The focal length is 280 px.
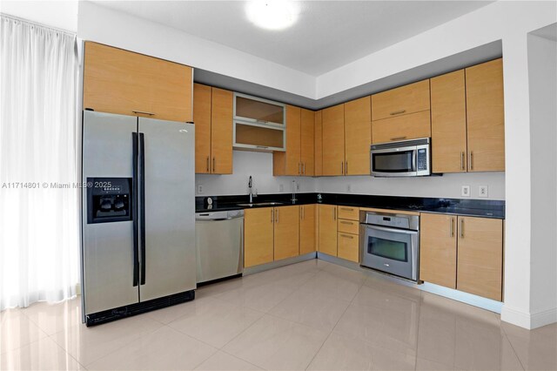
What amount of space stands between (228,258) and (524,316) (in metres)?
2.83

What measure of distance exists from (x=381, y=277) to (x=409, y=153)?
60.9 inches

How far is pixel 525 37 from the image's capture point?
7.58 ft

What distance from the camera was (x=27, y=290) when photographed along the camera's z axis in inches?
105

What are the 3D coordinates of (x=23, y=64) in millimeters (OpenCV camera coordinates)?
(-2435, -1157, 2709)

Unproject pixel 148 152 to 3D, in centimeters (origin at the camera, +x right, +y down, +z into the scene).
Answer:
(-120, -30, 262)

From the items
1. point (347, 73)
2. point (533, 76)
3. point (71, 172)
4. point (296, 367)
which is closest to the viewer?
point (296, 367)

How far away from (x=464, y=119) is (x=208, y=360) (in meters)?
3.13

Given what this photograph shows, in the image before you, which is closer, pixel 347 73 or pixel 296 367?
pixel 296 367

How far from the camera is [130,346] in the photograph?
80.7 inches

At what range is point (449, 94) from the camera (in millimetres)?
2990

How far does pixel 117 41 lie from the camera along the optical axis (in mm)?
2572

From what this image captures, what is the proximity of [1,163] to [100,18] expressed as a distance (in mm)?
1585

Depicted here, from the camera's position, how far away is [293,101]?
13.9ft

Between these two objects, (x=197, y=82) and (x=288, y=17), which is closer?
(x=288, y=17)

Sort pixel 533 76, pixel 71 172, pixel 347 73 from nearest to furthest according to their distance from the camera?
pixel 533 76, pixel 71 172, pixel 347 73

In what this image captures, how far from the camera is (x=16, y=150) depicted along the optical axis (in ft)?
8.70

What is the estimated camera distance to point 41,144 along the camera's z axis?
277 cm

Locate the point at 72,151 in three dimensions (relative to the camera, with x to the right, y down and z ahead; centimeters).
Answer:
(-214, -36, 295)

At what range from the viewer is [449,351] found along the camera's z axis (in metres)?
1.98

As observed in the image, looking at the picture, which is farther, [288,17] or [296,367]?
[288,17]

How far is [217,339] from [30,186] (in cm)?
229

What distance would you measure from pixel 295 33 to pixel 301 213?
2.34 m
